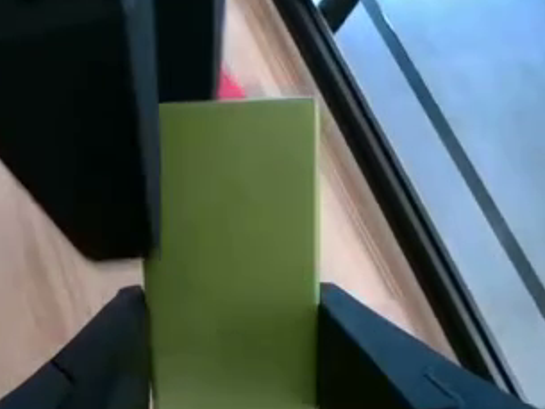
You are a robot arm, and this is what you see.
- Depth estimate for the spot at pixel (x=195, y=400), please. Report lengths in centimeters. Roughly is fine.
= 9
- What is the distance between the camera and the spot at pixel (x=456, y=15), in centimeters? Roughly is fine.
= 246
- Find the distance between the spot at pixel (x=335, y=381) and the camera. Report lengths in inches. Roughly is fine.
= 3
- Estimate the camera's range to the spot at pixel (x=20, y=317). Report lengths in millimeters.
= 288
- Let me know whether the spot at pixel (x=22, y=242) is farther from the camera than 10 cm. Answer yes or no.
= Yes.
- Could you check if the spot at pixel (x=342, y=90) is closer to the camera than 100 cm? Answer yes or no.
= Yes.
